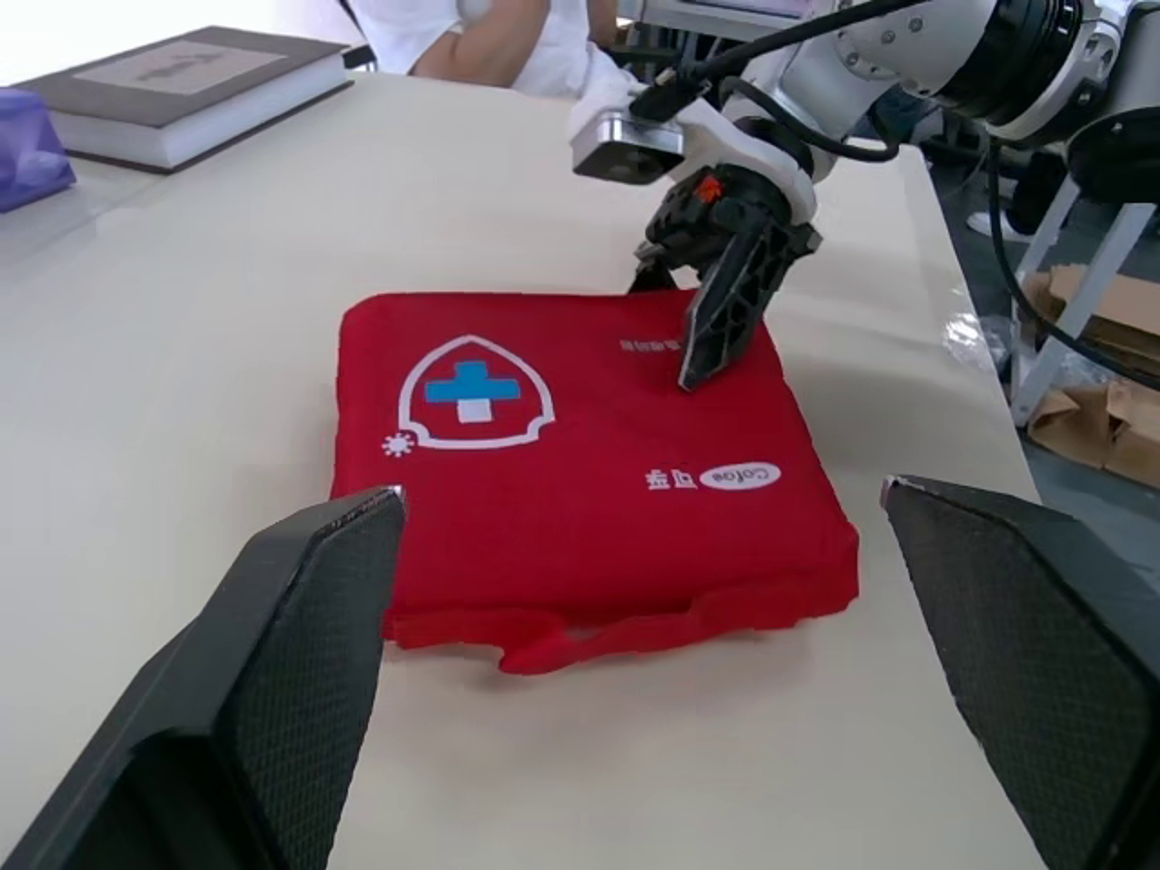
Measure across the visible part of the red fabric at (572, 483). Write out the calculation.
Real span ≈ 16.5 cm
Opposite edges: (334, 485), (827, 481)
Span in pixels = √((827 − 334)² + (485 − 481)²) = 493 px
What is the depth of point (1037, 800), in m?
0.070
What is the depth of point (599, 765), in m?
0.212
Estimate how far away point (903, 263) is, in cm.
47.4
